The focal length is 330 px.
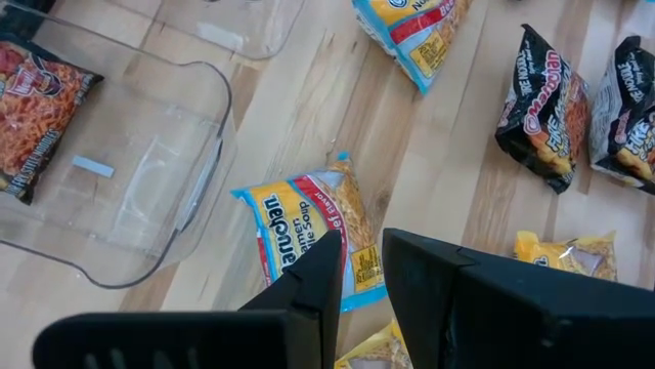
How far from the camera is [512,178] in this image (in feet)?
1.24

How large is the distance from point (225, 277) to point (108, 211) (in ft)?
0.42

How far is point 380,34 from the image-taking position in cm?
34.9

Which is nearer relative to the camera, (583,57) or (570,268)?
(570,268)

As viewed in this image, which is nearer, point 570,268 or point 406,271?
point 406,271

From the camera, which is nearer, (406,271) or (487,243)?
(406,271)

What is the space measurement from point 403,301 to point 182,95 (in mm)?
340

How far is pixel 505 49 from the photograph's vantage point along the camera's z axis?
1.339ft

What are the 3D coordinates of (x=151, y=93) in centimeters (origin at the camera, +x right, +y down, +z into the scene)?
(-18.7, -9.8, 34.3)

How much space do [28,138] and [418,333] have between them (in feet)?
1.18

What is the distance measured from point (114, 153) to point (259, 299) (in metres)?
0.34

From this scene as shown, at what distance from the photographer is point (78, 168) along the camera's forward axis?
0.32 metres

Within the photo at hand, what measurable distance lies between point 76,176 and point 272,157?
190 mm

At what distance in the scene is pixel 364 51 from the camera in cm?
38.4

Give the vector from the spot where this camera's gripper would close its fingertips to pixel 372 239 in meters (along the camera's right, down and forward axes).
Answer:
(0.030, 0.031, 0.210)

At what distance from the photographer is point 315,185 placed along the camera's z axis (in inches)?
11.91

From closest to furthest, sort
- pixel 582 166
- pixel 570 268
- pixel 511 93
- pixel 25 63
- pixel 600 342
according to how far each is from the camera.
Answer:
pixel 600 342 → pixel 25 63 → pixel 570 268 → pixel 511 93 → pixel 582 166

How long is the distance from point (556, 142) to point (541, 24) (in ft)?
0.61

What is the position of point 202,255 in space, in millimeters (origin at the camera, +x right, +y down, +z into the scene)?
(-125, 66, 322)

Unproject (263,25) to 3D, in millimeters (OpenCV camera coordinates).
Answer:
(-76, -184, 374)

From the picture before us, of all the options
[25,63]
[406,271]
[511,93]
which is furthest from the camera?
[511,93]

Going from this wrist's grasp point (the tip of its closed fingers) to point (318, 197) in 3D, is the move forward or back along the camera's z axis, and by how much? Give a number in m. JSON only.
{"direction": "forward", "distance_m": 0.188}

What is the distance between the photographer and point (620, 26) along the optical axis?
0.44 m

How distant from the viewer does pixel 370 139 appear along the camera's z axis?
365mm

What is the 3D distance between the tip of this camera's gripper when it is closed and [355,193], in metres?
0.21

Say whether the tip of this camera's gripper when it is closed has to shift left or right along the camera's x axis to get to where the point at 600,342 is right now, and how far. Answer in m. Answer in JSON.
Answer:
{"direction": "right", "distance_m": 0.019}

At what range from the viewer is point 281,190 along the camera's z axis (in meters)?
0.29
